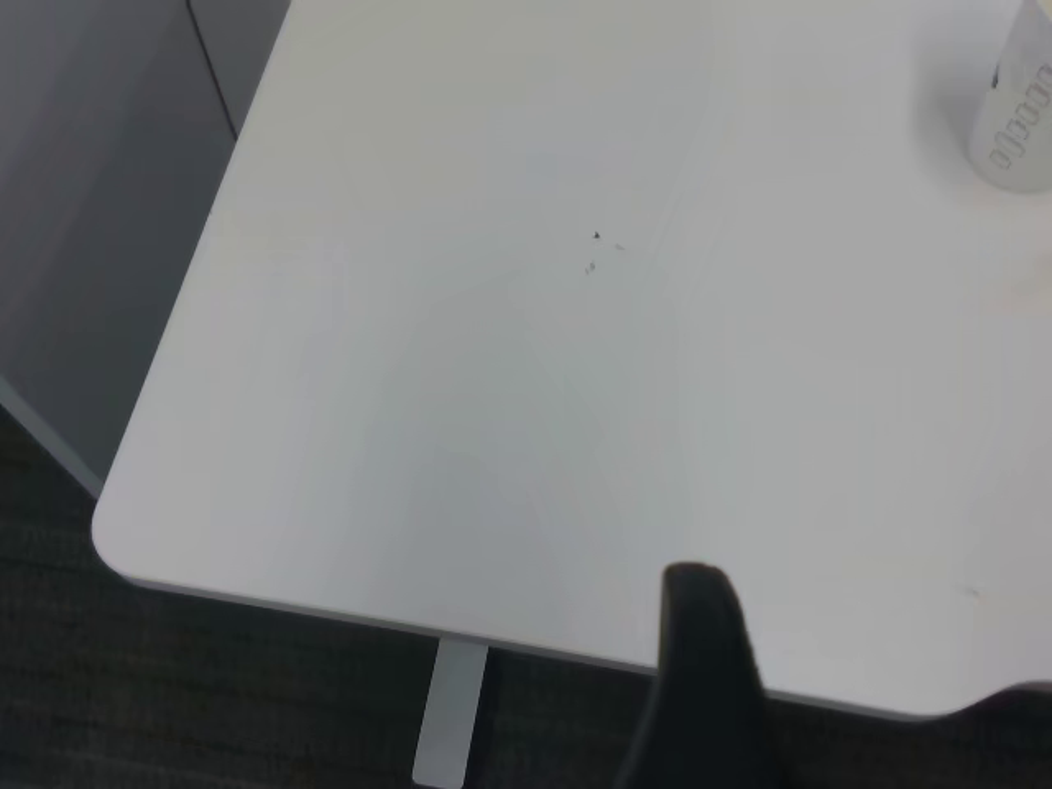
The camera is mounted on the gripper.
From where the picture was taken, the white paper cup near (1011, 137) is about five hundred fifty-eight millimetres away.
